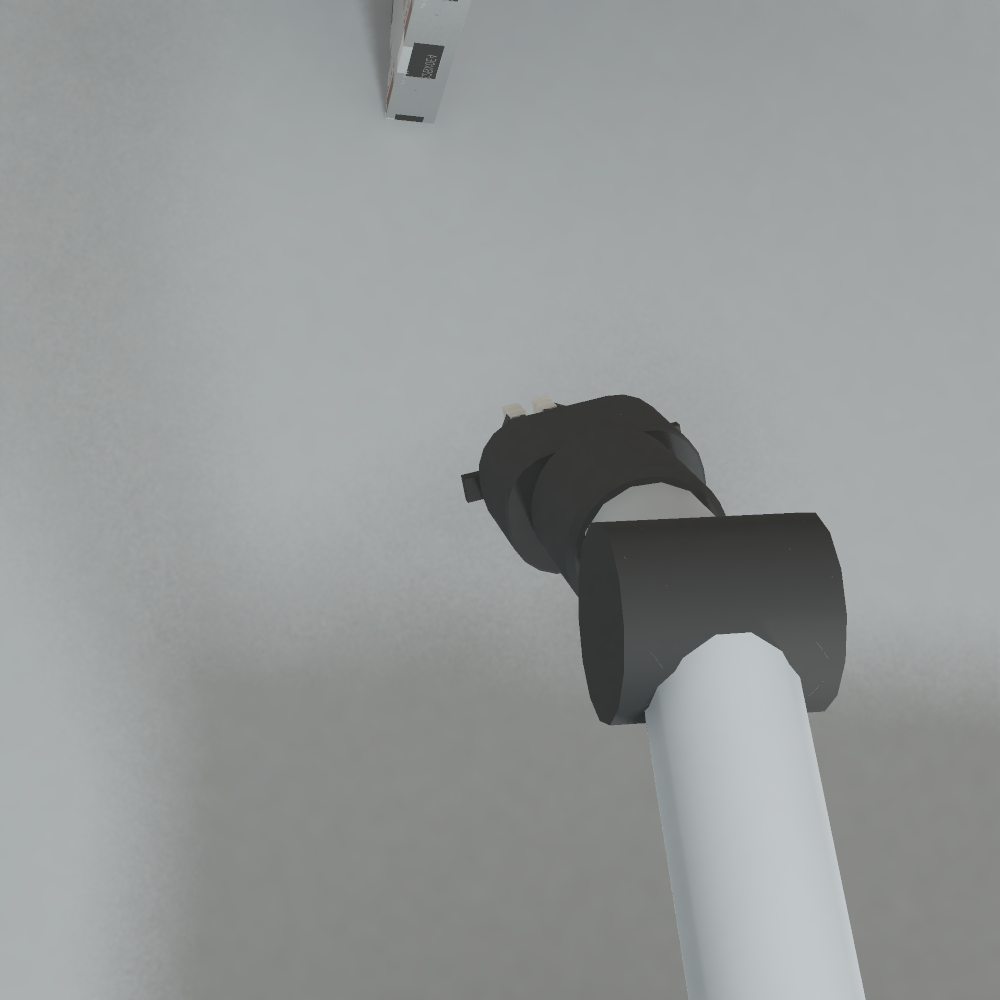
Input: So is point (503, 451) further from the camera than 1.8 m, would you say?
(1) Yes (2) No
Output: 2
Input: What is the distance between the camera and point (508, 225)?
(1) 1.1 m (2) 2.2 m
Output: 2
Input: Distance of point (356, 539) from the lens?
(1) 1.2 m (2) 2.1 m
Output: 2
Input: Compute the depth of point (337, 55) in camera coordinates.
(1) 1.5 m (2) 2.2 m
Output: 2
